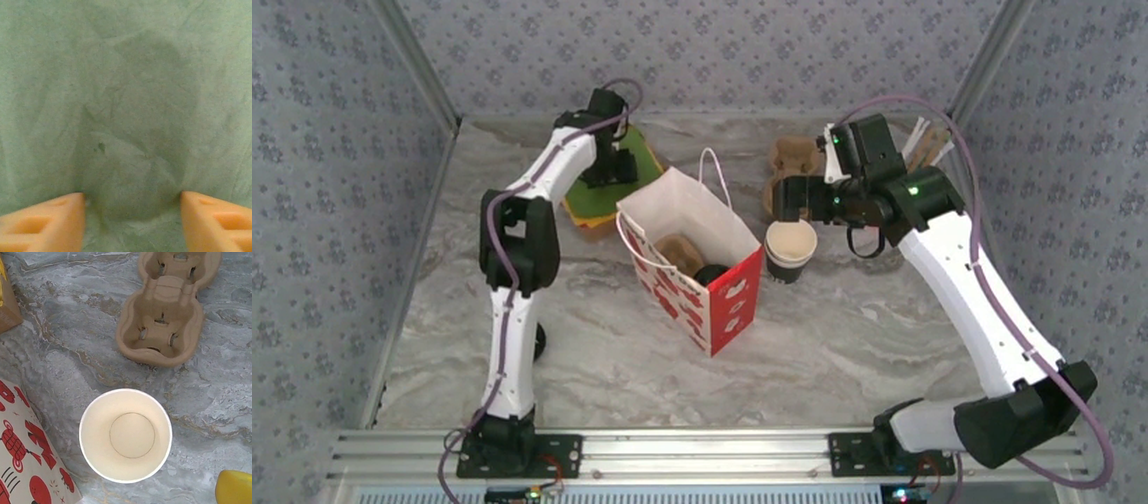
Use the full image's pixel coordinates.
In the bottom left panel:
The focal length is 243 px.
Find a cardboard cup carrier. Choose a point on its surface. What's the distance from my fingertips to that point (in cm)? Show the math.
Where the fingertips would meet: at (97, 484), depth ≈ 9.3 cm
Cardboard cup carrier: at (165, 306), depth ≈ 33.3 cm
Ahead = object depth - fingertip depth = 33.3 - 9.3 = 24.0 cm
Right of the fingertips ≈ 9.7 cm
Down from the fingertips ≈ -15.5 cm
Total distance = sqrt(ahead^2 + right^2 + down^2) = sqrt(24.0^2 + 9.7^2 + (-15.5)^2) = 30.2 cm
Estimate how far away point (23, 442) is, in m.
0.28
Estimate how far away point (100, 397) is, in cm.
23.6
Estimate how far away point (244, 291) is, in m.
0.35
